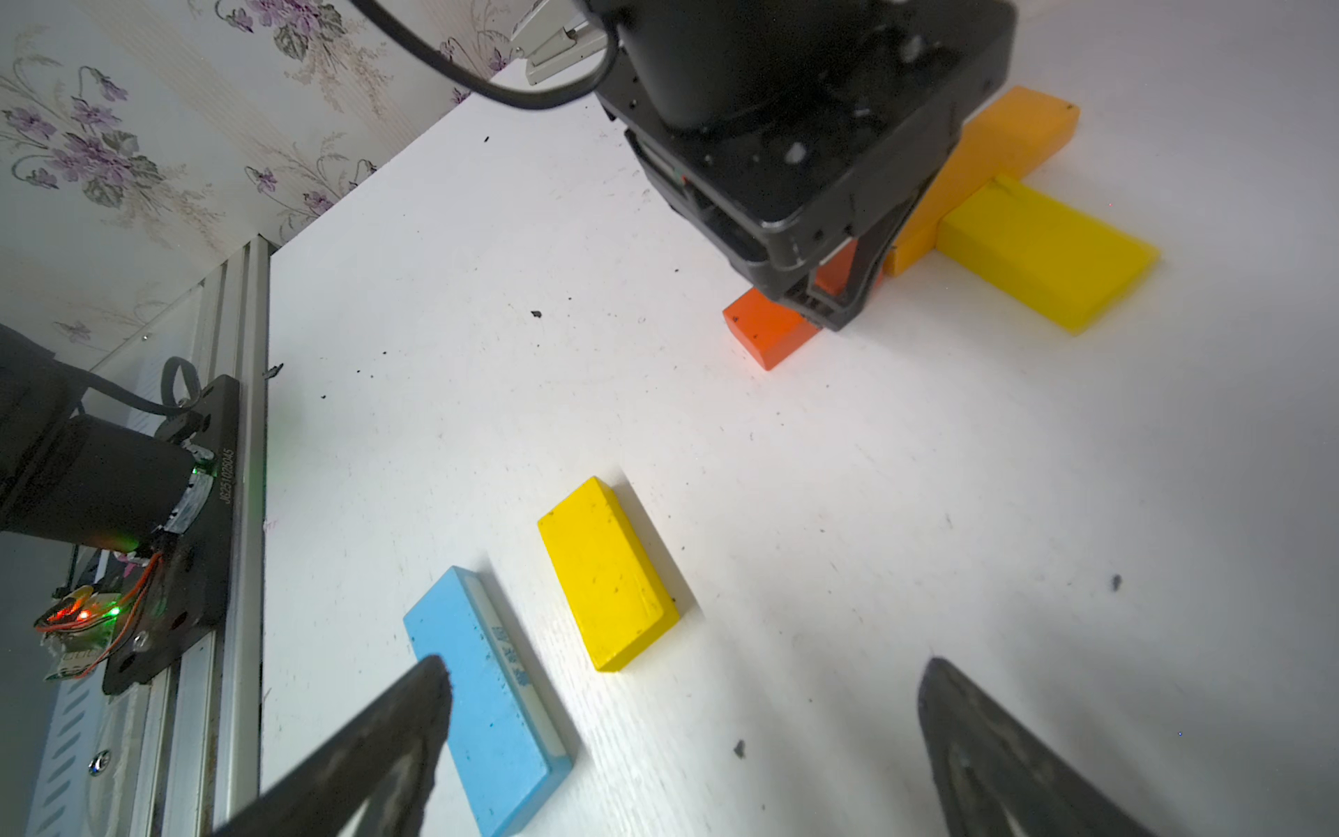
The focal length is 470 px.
In this image, is the yellow block at pixel (625, 612) narrower than 5 cm?
Yes
Tell me how far into the scene the yellow block at pixel (625, 612) sits, measured from the camera. (in centimeters) Reply in plain English.
Depth: 16.0 cm.
Actual length of the yellow block at pixel (625, 612), please. (in centimeters) Reply in plain English.
6.0 cm.
What distance separates the light blue block at pixel (509, 754) from the camera in centimeters? Reply in plain English.
I'd estimate 15.2 cm.
